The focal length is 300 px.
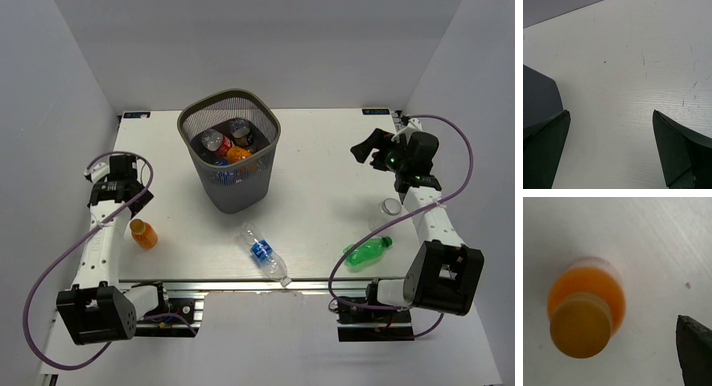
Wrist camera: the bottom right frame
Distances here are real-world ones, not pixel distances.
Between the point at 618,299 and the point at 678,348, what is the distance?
90mm

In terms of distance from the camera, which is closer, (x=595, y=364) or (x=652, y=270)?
(x=652, y=270)

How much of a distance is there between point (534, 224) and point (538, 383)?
0.547 feet

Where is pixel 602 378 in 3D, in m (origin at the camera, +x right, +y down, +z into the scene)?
(-0.016, 0.093, 0.321)

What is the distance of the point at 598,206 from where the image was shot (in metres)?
0.28

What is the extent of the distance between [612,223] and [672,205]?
0.193 feet

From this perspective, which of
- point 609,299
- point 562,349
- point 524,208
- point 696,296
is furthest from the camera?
point 696,296

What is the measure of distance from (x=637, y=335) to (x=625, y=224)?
0.369ft

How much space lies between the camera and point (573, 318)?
180 mm

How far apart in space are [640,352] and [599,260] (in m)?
0.10

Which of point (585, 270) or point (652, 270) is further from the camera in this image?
point (652, 270)

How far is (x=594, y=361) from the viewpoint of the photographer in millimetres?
316

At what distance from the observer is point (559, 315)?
18.1 centimetres

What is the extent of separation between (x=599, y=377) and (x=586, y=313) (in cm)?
16.2

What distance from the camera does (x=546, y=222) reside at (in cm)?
28.1

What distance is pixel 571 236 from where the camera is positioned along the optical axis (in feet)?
0.94

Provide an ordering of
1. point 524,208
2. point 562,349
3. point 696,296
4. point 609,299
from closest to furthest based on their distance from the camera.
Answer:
point 562,349
point 609,299
point 524,208
point 696,296

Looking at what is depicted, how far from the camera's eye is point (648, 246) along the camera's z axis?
0.29 m

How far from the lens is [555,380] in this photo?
32.0cm

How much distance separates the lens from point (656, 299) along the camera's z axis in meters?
0.30

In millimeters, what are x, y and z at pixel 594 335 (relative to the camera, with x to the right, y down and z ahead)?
(-14, 27, 182)

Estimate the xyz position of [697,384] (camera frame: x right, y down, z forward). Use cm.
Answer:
(3.0, 3.5, 11.6)

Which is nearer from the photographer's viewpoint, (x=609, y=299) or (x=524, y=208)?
(x=609, y=299)
